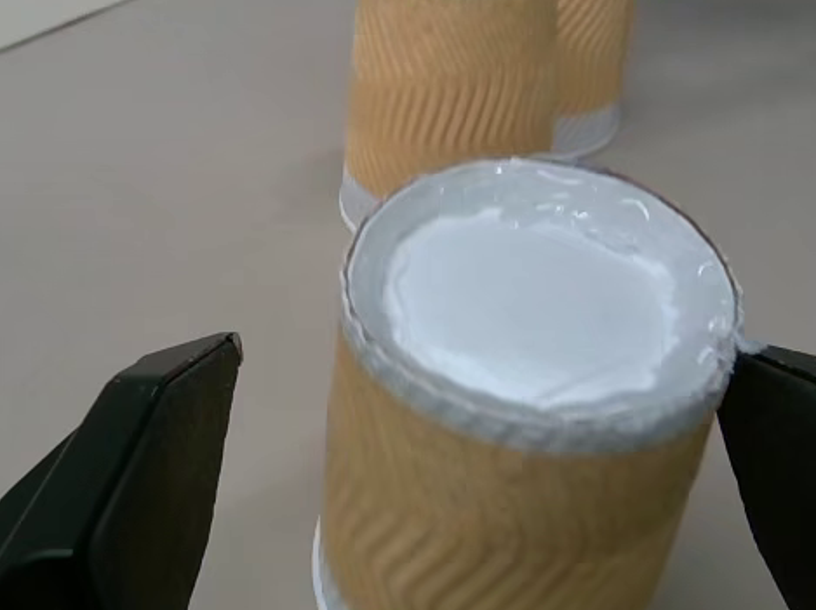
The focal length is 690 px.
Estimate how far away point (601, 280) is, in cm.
8.8
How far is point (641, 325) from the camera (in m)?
0.083
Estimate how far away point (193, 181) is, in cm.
23.9
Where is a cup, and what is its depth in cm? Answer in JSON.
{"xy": [454, 77], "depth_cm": 17.9}
